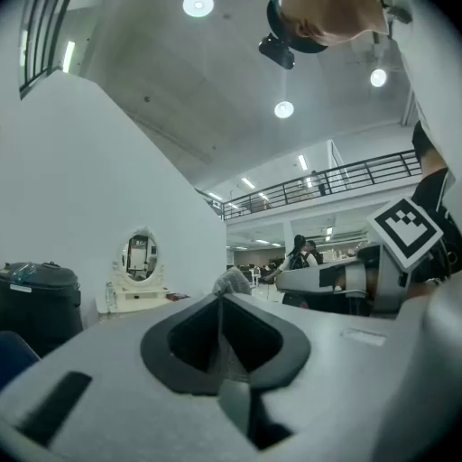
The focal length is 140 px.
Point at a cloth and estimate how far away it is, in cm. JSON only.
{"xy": [231, 282], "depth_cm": 11.3}
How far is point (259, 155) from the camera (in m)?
4.50
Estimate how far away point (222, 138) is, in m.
4.17
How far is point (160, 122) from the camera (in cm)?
357.9
